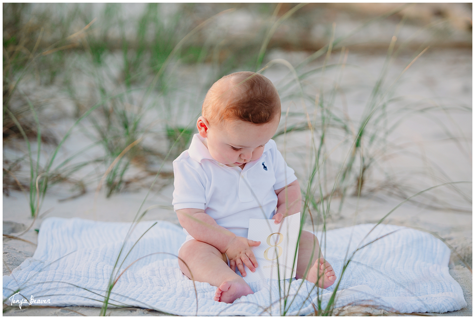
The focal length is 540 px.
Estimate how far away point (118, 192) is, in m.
1.447
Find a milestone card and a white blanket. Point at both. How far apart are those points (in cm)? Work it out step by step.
Milestone card: pixel (274, 248), depth ≈ 101.1 cm
White blanket: pixel (169, 290), depth ≈ 97.1 cm
Offset across the image ≈ 20.3 cm
Depth offset = 101.1 - 97.1 = 4.0 cm
Distance = √(offset across the image² + depth offset²) = √(20.3² + 4.0²) = 20.7 cm
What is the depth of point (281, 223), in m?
1.021
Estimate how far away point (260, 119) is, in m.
0.923
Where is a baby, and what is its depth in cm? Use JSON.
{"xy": [237, 188], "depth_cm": 101.6}
